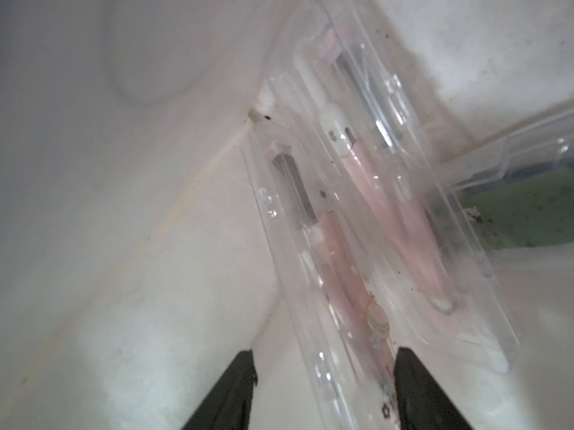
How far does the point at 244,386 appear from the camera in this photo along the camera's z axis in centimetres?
8.8

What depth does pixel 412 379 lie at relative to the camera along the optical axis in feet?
0.264

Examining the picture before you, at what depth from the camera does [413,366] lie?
0.083 meters

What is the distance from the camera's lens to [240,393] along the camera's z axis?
85 millimetres

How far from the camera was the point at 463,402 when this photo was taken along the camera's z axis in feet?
0.529

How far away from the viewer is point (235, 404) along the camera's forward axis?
81 mm
